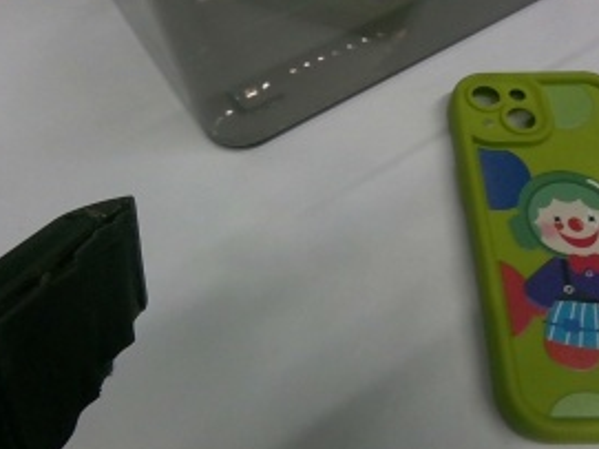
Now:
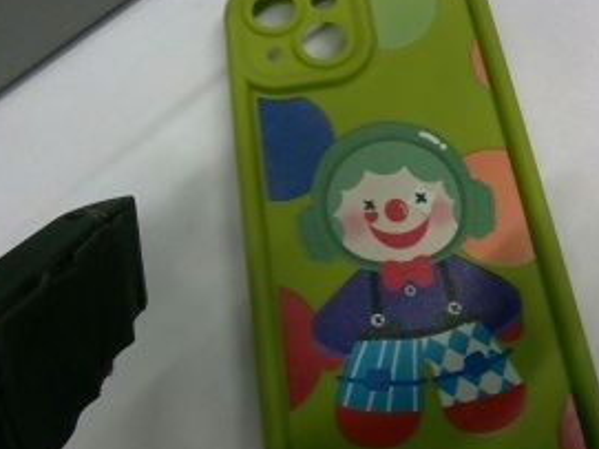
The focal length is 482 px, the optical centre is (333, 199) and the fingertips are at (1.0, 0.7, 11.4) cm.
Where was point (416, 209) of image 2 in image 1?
[589, 225]
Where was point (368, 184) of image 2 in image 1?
[555, 206]
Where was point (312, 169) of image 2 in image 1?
[517, 193]
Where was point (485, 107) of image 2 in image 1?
out of view
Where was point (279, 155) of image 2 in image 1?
[494, 182]
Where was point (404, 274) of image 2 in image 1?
[584, 263]
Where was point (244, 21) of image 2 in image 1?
[467, 100]
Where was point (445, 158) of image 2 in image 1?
out of view
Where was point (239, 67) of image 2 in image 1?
[466, 127]
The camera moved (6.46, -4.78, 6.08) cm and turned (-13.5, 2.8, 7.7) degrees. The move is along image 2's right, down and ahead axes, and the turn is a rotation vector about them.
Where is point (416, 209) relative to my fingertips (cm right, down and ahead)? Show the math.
In image 1: (589, 225)
Lens distortion: small
With the camera's turn undone = (589, 225) rotated by (13.5, -2.8, -7.7) degrees = (559, 78)
Shift in x = 559 − 416 = 143 px
Pixels from centre = 559 − 333 = 226 px
Depth = (focal length × move right − pixels from centre × move ahead) ÷ shift = (482 × 6.46 − 226 × 6.08) ÷ 143 = (3113.72 − 1374.08) ÷ 143 = 1739.64 ÷ 143 = 12.2 cm
Right of the camera = (x − centre x) × depth ÷ focal length = (416 − 333) × 12.2 ÷ 482 = 2.1 cm
Down from the camera = (y − centre y) × depth ÷ focal length = (209 − 199) × 12.2 ÷ 482 = 0.3 cm
Offset = (right, down, depth) − fingertips = (2.1, 0.3, 12.2) − (1.0, 0.7, 11.4) = (1.1, -0.4, 0.8) cm
Would closing now pinch that exact spot? maybe
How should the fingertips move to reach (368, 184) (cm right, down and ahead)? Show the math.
In image 1: (555, 206)
Lens distortion: small
With the camera's turn undone = (555, 206) rotated by (13.5, -2.8, -7.7) degrees = (525, 63)
Shift in x = 525 − 368 = 157 px
Pixels from centre = 525 − 333 = 192 px
Depth = (focal length × move right − pixels from centre × move ahead) ÷ shift = (482 × 6.46 − 192 × 6.08) ÷ 157 = (3113.72 − 1167.36) ÷ 157 = 1946.36 ÷ 157 = 12.4 cm
Right of the camera = (x − centre x) × depth ÷ focal length = (368 − 333) × 12.4 ÷ 482 = 0.9 cm
Down from the camera = (y − centre y) × depth ÷ focal length = (184 − 199) × 12.4 ÷ 482 = -0.4 cm
Offset = (right, down, depth) − fingertips = (0.9, -0.4, 12.4) − (1.0, 0.7, 11.4) = (-0.1, -1.1, 1.0) cm
Would closing now pinch that exact spot? maybe
